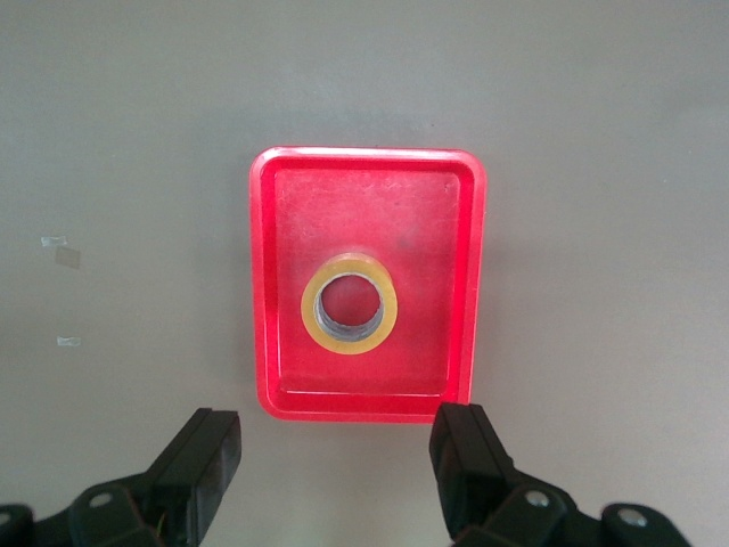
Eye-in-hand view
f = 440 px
true width of the tape:
113 mm
the red tray z distance from camera:
531 mm
the red tray located at x=278, y=228–the tape located at x=316, y=317 distance:
119 mm
